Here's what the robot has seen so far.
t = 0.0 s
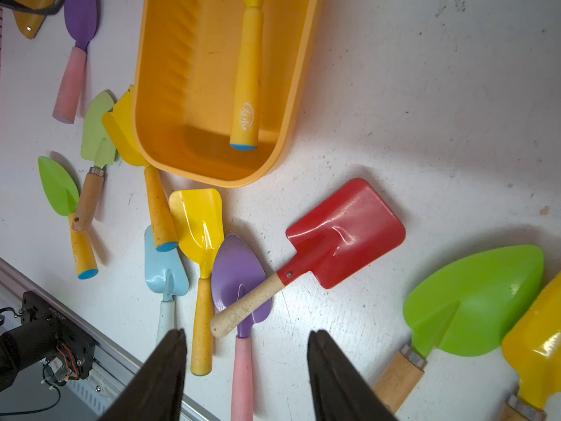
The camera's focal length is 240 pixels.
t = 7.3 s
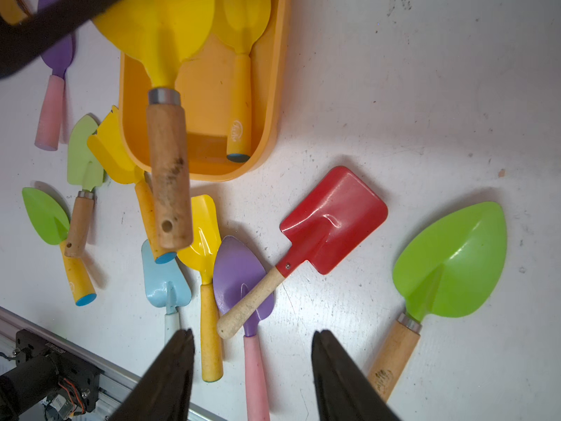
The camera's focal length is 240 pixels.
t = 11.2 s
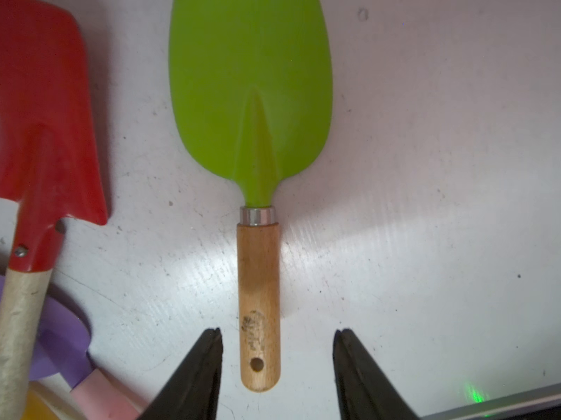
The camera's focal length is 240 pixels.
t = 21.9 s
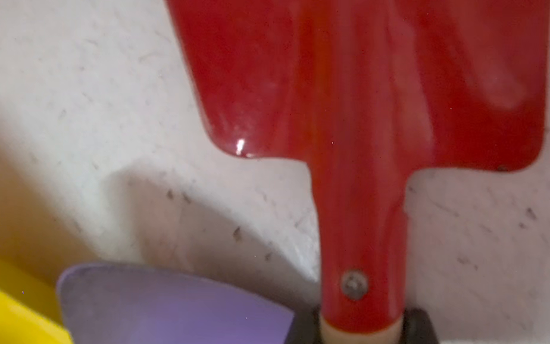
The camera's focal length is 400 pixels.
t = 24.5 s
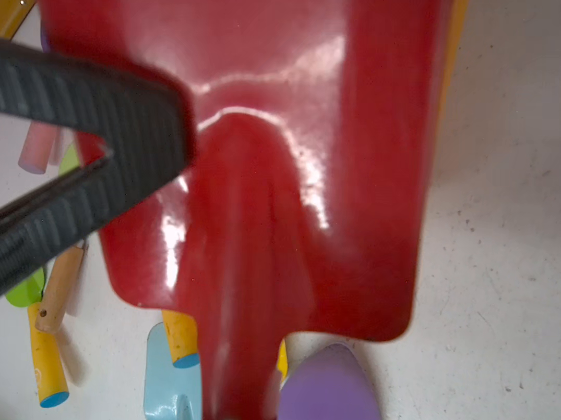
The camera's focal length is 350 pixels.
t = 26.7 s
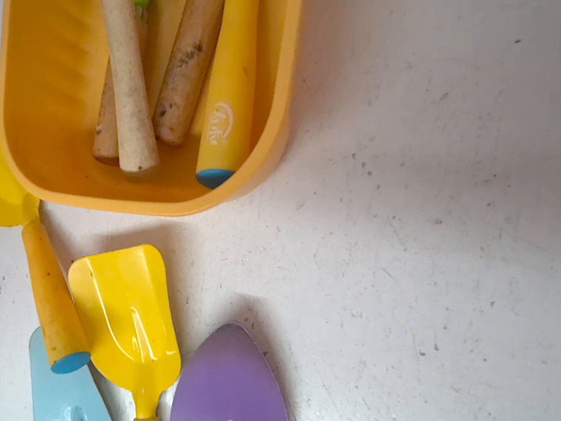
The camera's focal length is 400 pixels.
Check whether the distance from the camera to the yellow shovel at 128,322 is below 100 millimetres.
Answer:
No.
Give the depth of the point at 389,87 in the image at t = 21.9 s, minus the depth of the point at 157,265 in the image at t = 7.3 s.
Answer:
-223 millimetres.
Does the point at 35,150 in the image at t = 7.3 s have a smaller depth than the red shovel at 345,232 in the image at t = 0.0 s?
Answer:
No.
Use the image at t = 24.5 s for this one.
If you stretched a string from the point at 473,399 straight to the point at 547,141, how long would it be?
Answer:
139 millimetres.
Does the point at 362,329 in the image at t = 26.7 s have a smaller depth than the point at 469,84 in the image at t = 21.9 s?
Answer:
No.
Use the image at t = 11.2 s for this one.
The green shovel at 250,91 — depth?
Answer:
105 millimetres.
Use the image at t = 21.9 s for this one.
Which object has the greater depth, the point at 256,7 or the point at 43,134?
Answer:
The point at 43,134.
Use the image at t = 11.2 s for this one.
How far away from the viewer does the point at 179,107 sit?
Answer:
106 millimetres.
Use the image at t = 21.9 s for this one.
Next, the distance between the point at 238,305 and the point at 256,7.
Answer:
69 millimetres.
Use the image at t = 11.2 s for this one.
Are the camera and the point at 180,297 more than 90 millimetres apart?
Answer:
Yes.
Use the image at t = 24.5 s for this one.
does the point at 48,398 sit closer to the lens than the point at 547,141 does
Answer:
No.
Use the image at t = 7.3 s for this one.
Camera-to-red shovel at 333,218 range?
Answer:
243 millimetres.
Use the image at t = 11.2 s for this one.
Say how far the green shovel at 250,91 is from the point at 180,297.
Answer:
119 millimetres.
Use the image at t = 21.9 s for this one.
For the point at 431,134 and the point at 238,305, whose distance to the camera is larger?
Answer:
The point at 238,305.
